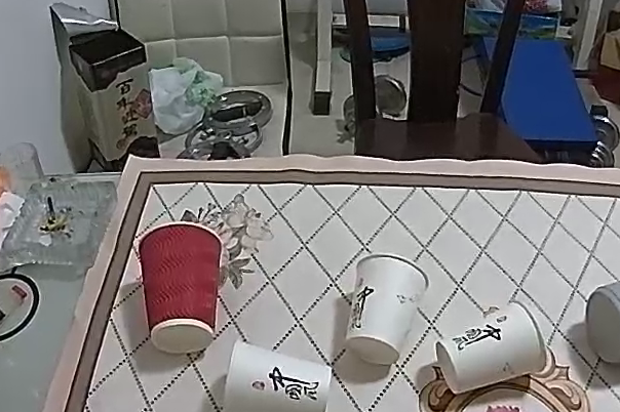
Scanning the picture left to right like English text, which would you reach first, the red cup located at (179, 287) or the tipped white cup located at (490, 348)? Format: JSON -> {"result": "the red cup"}
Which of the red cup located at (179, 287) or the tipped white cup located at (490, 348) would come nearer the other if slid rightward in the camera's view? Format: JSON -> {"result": "the red cup"}
